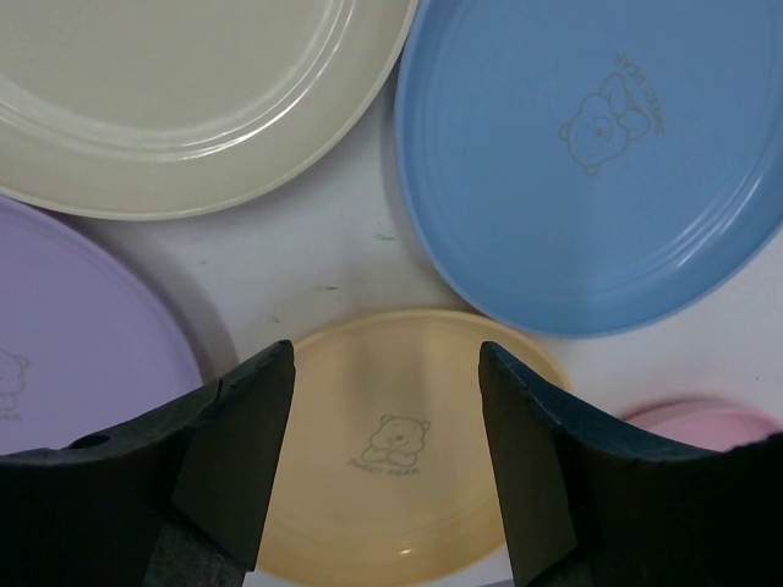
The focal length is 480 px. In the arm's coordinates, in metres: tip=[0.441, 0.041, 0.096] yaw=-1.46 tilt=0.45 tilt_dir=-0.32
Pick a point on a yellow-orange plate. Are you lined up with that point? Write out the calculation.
Yellow-orange plate: at (392, 477)
Spot straight below the gripper: (357, 253)
Gap right in the picture ≈ 0.014 m
Gap up in the picture ≈ -0.142 m
Picture right, in the arm's axes = (cos(yaw), sin(yaw)) = (cos(-1.46), sin(-1.46)) = (0.111, -0.994)
Picture up, in the arm's axes = (-sin(yaw), cos(yaw)) = (0.994, 0.111)
Move = gap right × picture right + gap up × picture up = 0.014 × (0.111, -0.994) + (-0.142) × (0.994, 0.111) = (-0.140, -0.030) m
Goal = tip + move = (0.441, 0.041) + (-0.140, -0.030) = (0.301, 0.011) m
Distance to move = √((-0.140)² + (-0.030)²) = 0.143 m
Lined up (within 0.02 m)? 0.143 ≥ 0.02, so no
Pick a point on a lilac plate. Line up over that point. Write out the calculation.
Lilac plate: at (74, 330)
Spot straight below the gripper: (357, 253)
Gap right in the picture ≈ -0.127 m
Gap up in the picture ≈ -0.026 m
Picture right, in the arm's axes = (cos(yaw), sin(yaw)) = (cos(-1.46), sin(-1.46)) = (0.111, -0.994)
Picture up, in the arm's axes = (-sin(yaw), cos(yaw)) = (0.994, 0.111)
Move = gap right × picture right + gap up × picture up = -0.127 × (0.111, -0.994) + (-0.026) × (0.994, 0.111) = (-0.040, 0.123) m
Goal = tip + move = (0.441, 0.041) + (-0.040, 0.123) = (0.401, 0.164) m
Distance to move = √((-0.040)² + 0.123²) = 0.129 m
Already lined up (within 0.02 m)? 0.129 ≥ 0.02, so no
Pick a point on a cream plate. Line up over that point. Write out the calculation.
Cream plate: at (184, 98)
Spot straight below the gripper: (357, 253)
Gap right in the picture ≈ -0.062 m
Gap up in the picture ≈ 0.068 m
Picture right, in the arm's axes = (cos(yaw), sin(yaw)) = (cos(-1.46), sin(-1.46)) = (0.111, -0.994)
Picture up, in the arm's axes = (-sin(yaw), cos(yaw)) = (0.994, 0.111)
Move = gap right × picture right + gap up × picture up = -0.062 × (0.111, -0.994) + 0.068 × (0.994, 0.111) = (0.061, 0.069) m
Goal = tip + move = (0.441, 0.041) + (0.061, 0.069) = (0.502, 0.110) m
Distance to move = √(0.061² + 0.069²) = 0.092 m
Already lined up (within 0.02 m)? 0.092 ≥ 0.02, so no
